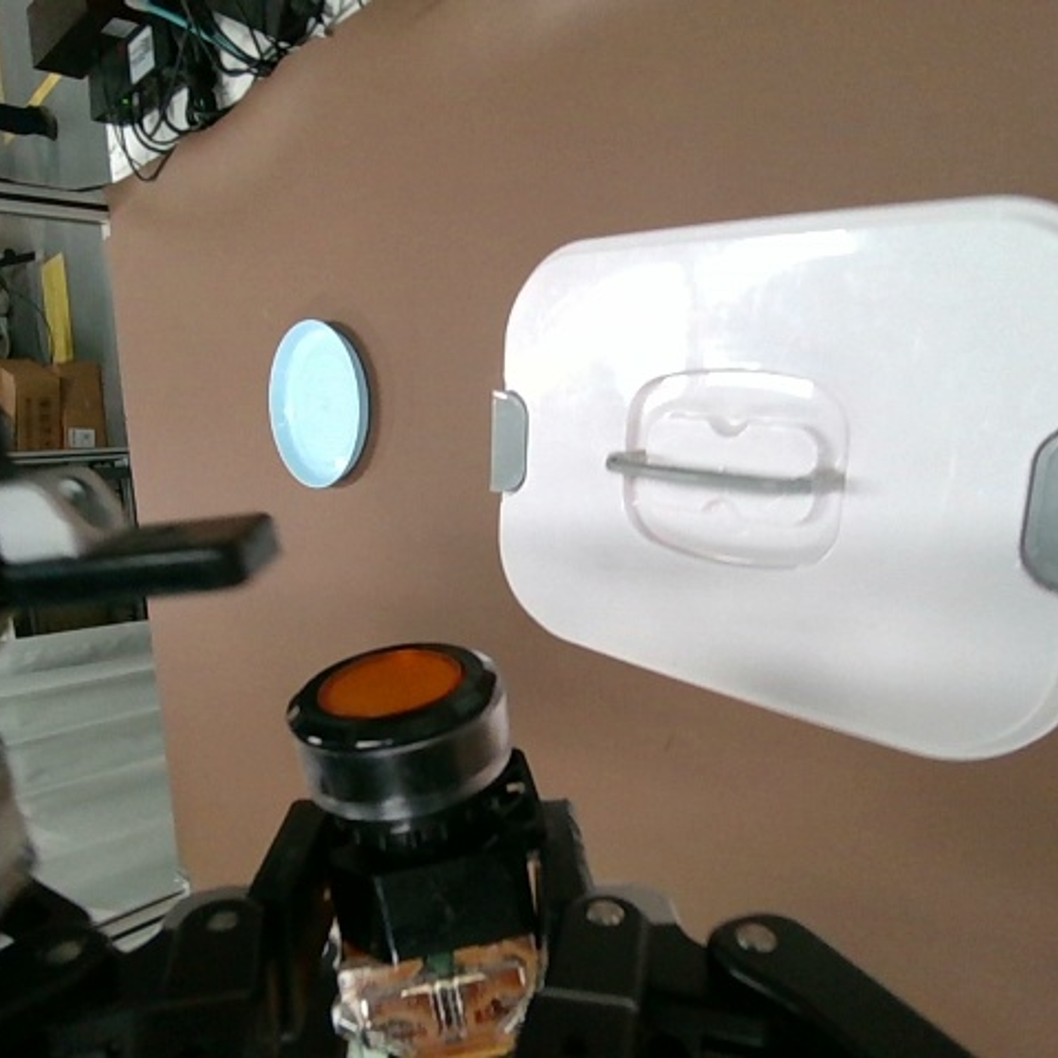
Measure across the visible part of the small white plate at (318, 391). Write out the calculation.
True span ≈ 18.2 cm
Edges: (319, 322), (319, 488)
Span in the image = 488 − 322 = 166 px
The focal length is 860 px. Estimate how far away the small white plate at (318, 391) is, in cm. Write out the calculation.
Distance from the camera = focal length × true span / span in the image = 860 × 18.2 / 166 = 94.3 cm
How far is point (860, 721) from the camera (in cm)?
39.7
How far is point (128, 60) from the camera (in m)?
1.149
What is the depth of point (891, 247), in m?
0.360
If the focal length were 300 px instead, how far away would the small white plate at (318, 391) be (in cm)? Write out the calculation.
Distance from the camera = focal length × true span / span in the image = 300 × 18.2 / 166 = 32.9 cm
